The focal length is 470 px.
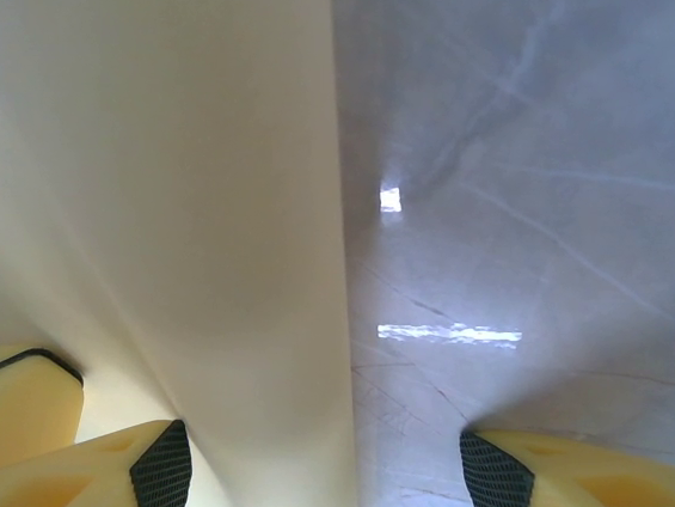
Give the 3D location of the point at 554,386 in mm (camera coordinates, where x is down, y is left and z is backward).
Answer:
(21, -34, -73)

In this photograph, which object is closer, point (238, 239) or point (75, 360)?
point (238, 239)

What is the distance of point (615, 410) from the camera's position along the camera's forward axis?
0.243 feet

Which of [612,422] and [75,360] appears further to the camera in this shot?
[75,360]

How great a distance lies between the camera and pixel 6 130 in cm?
6.4

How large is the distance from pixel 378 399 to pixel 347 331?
0.063 ft

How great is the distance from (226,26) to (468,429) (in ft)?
0.251

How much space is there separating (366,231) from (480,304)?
1.9 centimetres

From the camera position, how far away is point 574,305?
0.205ft

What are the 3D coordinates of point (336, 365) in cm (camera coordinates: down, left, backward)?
(2.0, 0.0, -8.2)

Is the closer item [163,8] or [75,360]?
[163,8]

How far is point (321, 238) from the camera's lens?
0.064m

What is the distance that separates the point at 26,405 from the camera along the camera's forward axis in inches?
3.60

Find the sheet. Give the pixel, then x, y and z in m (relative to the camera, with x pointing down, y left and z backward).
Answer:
(188, 193), at (-0.008, 0.020, -0.064)

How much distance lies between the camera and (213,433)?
10.7 centimetres

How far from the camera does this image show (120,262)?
0.247 ft

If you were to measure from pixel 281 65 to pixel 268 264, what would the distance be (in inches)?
1.14

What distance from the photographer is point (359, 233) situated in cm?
6.3
